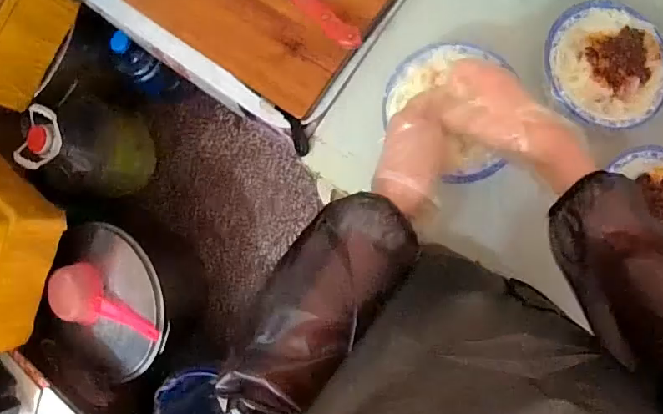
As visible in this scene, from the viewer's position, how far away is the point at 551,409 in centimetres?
24.4

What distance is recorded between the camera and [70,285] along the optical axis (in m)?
1.177

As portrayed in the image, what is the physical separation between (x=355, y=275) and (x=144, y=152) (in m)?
1.202

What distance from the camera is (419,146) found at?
0.452 metres

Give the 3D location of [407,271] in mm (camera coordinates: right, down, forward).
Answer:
(64, 55, 435)

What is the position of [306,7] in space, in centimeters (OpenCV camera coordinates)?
(-3.9, -25.9, 63.9)

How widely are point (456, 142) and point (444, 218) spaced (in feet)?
0.573

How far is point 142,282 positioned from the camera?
1176 mm

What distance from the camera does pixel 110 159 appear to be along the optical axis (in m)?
1.322

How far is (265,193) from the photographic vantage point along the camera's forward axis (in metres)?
1.438

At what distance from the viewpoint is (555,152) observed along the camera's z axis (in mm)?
401

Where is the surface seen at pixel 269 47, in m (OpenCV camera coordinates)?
(-0.088, -0.209, 0.657)

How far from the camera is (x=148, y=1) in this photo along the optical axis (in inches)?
27.66

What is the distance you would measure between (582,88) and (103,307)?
115.1 cm

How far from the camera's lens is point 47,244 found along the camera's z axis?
102.9cm
